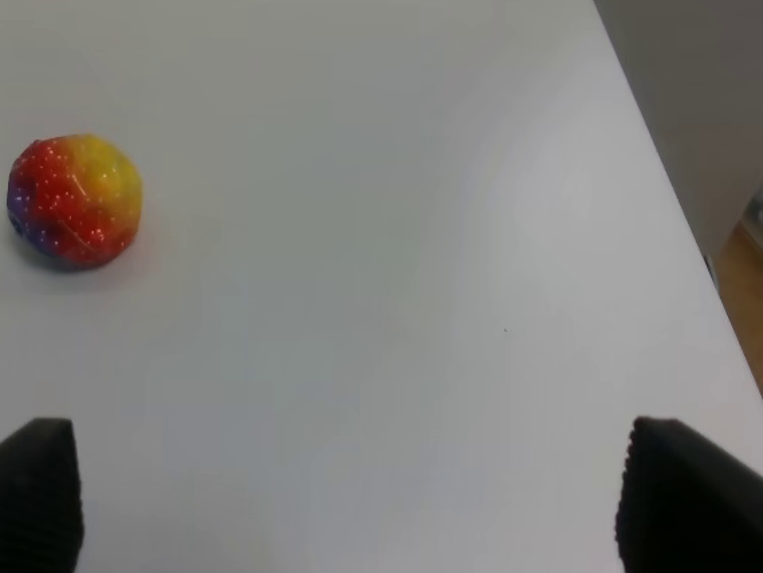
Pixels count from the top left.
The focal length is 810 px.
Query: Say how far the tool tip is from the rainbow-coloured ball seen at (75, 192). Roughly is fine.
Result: The rainbow-coloured ball seen at (75, 192) is located 313 mm from the end effector's fingertips.
